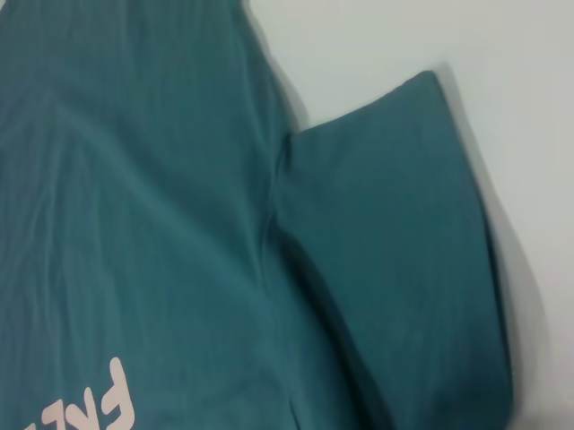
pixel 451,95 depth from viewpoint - 0.222 m
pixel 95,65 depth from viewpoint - 0.427 m
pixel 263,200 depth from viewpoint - 0.277 m
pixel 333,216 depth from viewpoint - 0.248 m
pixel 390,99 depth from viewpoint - 0.239 m
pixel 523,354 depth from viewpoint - 0.186 m
